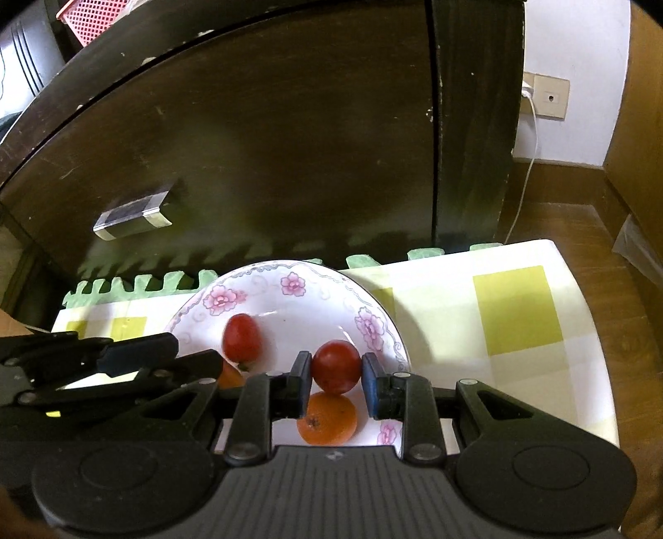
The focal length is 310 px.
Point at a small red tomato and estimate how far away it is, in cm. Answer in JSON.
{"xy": [335, 367], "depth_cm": 13.7}
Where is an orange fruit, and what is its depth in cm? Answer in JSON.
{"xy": [327, 419], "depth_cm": 14.9}
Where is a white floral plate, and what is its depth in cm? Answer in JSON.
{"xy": [375, 328], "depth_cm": 17.4}
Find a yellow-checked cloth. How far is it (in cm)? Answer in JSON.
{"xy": [518, 315], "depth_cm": 17.9}
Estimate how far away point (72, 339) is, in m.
0.125
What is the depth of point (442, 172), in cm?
16.8
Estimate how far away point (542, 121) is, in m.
0.450
